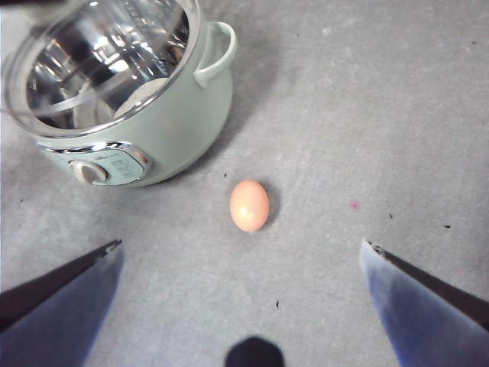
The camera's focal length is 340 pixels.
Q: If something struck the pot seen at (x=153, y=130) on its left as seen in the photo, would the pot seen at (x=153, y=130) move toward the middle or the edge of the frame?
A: The middle
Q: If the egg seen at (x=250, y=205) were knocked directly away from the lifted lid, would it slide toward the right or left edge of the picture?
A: Right
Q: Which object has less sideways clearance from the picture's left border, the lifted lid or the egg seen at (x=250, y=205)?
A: The lifted lid
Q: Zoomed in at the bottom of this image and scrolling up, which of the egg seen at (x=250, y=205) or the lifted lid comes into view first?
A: The egg
